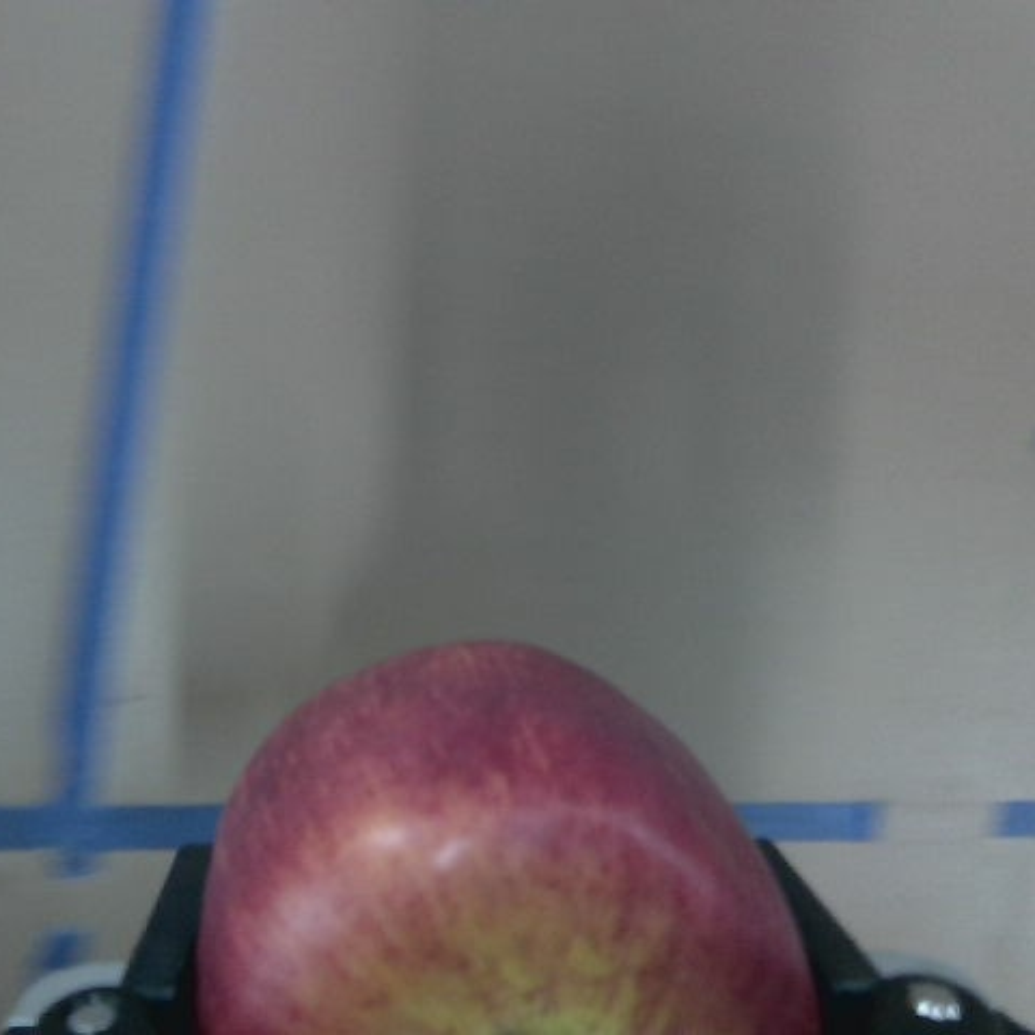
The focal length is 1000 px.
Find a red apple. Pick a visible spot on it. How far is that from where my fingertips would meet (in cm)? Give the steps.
Where the fingertips would meet: pixel (471, 880), depth ≈ 16.0 cm
Red apple: pixel (471, 846), depth ≈ 13.3 cm
Forward = object depth - fingertip depth = 13.3 - 16.0 = -2.7 cm
Right of the fingertips ≈ -0.2 cm
Down from the fingertips ≈ -1.4 cm
Distance = √(forward² + right² + down²) = √((-2.7)² + (-0.2)² + (-1.4)²) = 3.0 cm
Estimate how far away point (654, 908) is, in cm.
13.1
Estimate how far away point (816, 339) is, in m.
0.258
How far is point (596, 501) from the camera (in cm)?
24.6
